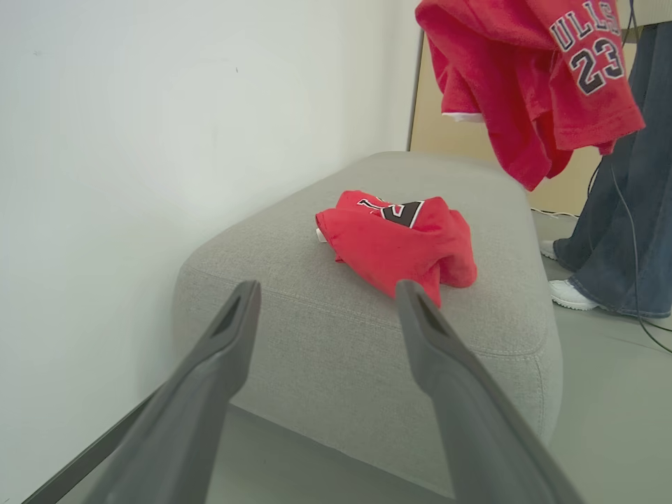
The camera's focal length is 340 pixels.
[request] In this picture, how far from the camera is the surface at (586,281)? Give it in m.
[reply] 0.989 m, roughly.
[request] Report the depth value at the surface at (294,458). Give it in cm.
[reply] Close to 58.2 cm.
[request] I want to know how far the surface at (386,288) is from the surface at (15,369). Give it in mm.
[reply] I'd say 476 mm.
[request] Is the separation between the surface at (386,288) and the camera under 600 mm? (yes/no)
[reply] yes
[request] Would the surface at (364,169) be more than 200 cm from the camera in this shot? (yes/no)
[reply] no
